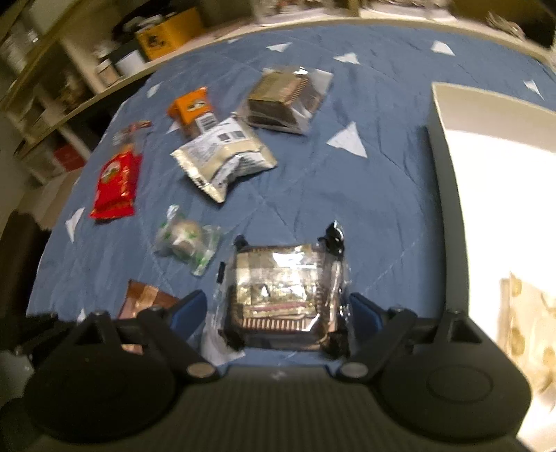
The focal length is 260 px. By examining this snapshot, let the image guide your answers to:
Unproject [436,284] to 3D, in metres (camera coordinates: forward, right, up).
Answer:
(0.148, 0.106, -0.033)

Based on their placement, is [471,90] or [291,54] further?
[291,54]

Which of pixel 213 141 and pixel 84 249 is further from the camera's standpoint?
pixel 84 249

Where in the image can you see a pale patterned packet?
(528, 330)

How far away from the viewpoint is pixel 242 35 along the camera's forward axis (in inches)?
15.42

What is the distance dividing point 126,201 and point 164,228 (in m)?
0.070

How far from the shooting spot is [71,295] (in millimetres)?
202

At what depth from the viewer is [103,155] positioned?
30.1 centimetres

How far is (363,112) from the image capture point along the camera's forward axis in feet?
0.738

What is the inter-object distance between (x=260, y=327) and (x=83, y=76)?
2.709 ft

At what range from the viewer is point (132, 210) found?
0.230 meters

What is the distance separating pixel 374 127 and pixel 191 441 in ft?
0.825

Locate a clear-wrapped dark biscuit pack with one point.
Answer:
(283, 289)

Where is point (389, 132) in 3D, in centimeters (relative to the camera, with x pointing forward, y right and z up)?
(20.9, 10.1, 9.5)

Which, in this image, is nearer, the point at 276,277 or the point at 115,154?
the point at 276,277

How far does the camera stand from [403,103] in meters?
0.219

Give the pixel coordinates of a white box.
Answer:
(500,167)

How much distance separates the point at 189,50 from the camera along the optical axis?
1.435 ft

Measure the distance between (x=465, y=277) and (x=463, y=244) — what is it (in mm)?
18

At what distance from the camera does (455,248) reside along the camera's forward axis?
129mm
